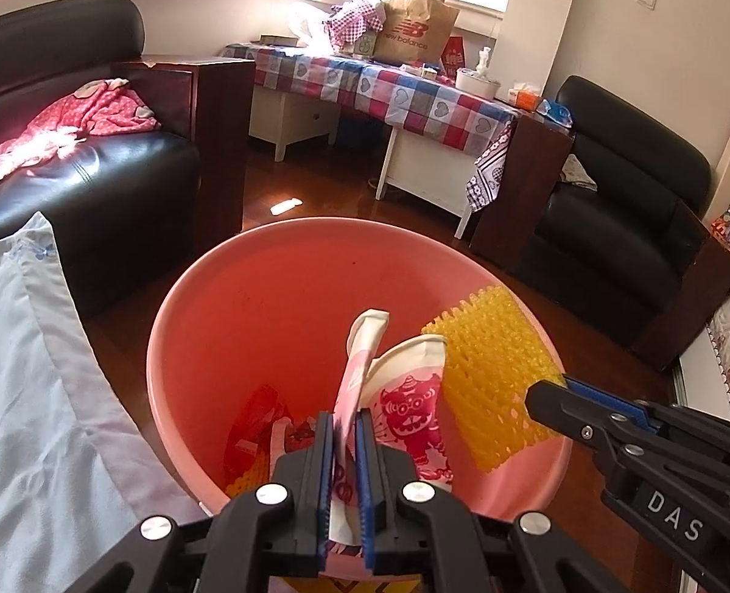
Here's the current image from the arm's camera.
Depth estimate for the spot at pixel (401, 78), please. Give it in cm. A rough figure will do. 116 cm.
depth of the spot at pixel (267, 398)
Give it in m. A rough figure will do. 0.32 m.
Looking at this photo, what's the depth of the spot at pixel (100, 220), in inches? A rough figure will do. 25 in.
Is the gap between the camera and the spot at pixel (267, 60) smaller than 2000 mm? Yep.
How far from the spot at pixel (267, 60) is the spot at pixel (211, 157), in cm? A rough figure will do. 85 cm.
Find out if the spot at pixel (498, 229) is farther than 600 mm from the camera Yep.
